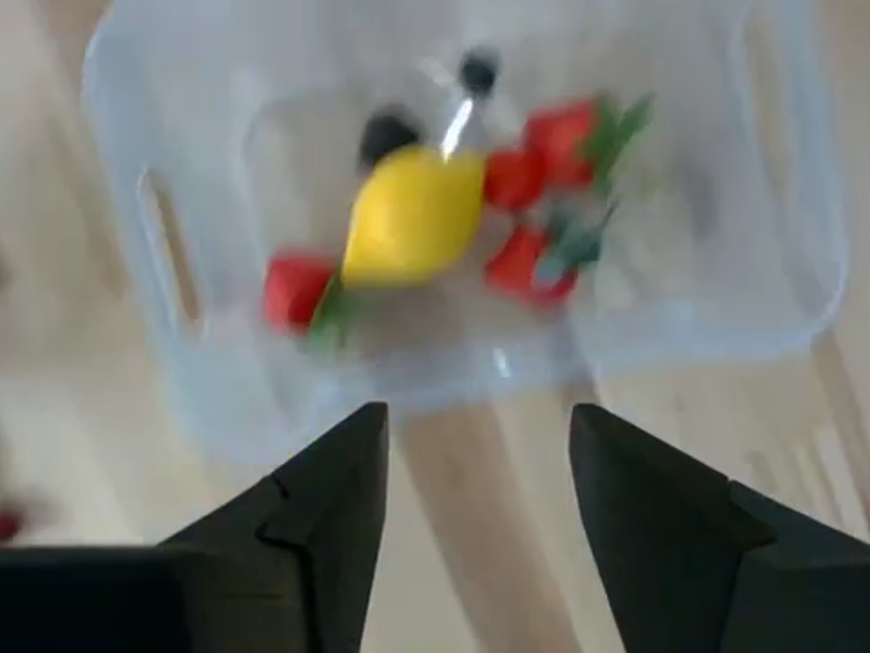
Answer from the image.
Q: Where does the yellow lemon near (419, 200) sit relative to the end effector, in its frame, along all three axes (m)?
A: Left by 0.017 m, up by 0.029 m, forward by 0.108 m
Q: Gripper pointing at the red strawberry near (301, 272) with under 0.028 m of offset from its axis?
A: No
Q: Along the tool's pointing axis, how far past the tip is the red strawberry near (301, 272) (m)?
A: 0.117 m
